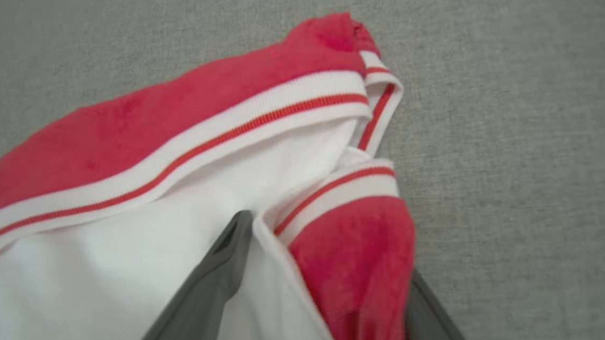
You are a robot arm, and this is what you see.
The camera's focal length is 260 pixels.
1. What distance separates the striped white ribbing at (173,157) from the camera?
9.8cm
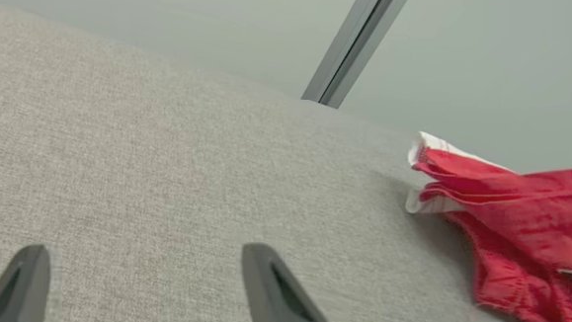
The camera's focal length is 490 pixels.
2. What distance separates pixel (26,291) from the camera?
8.0cm
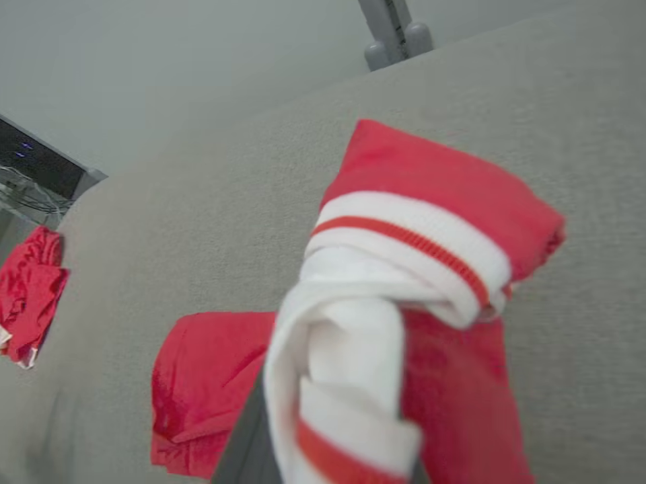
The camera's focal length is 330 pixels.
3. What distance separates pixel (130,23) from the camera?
58.3cm
